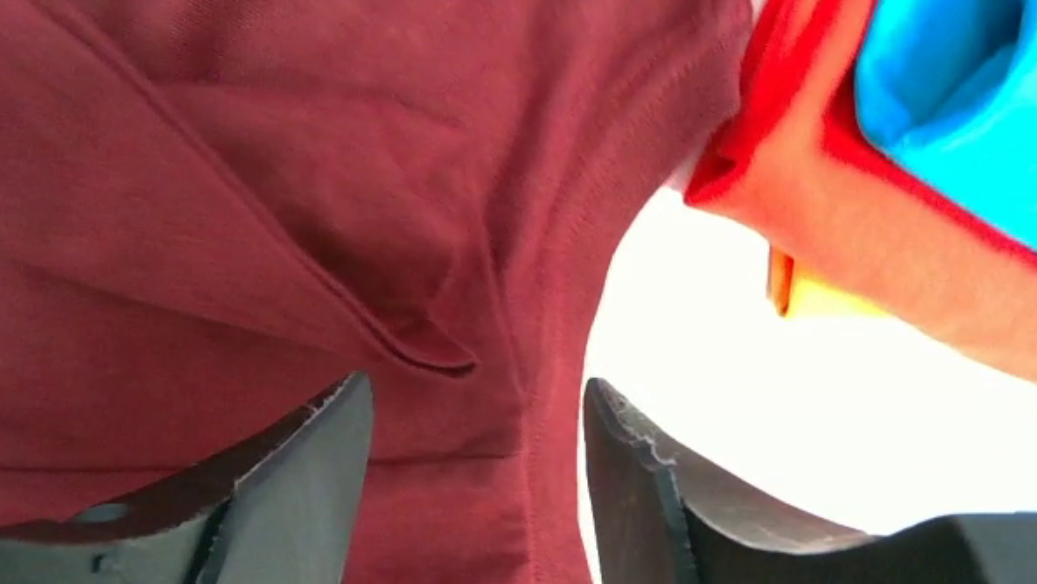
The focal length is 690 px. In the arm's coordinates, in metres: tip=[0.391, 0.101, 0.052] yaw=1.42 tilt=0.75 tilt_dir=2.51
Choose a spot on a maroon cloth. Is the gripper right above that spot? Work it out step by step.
Maroon cloth: at (280, 140)
Spot straight below the gripper: (441, 364)
Offset right in the image ≈ -0.034 m
Offset up in the image ≈ 0.053 m
Image right, in the arm's axes = (cos(yaw), sin(yaw)) = (cos(1.42), sin(1.42)) = (0.150, 0.989)
Image up, in the arm's axes = (-sin(yaw), cos(yaw)) = (-0.989, 0.150)
Move = offset right · image right + offset up · image up = -0.034 · (0.150, 0.989) + 0.053 · (-0.989, 0.150) = (-0.058, -0.026) m
Target = tip + move = (0.391, 0.101) + (-0.058, -0.026) = (0.333, 0.075) m
Distance to move = √((-0.058)² + (-0.026)²) = 0.064 m
Lined up (within 0.02 m)? 0.064 ≥ 0.02, so no
